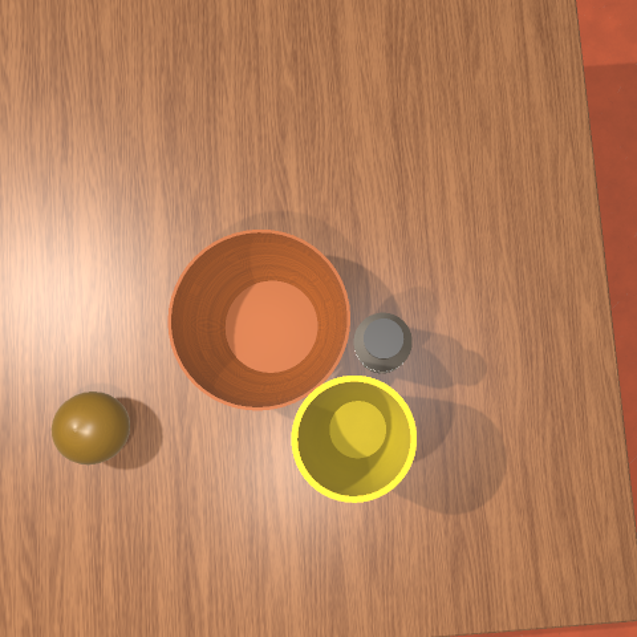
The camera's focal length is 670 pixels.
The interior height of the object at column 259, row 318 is 2.6 inches.
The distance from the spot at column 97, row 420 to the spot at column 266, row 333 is 6.1 inches.
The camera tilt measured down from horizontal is 82 deg.
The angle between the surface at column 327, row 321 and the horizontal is 60 deg.
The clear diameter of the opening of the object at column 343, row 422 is 3.2 inches.
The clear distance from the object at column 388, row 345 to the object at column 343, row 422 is 0.4 inches.
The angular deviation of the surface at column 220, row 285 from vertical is 29 deg.
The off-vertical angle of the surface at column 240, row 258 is 25 deg.
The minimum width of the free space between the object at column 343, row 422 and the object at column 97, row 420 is 6.2 inches.
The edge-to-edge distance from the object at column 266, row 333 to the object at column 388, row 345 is 0.2 inches.
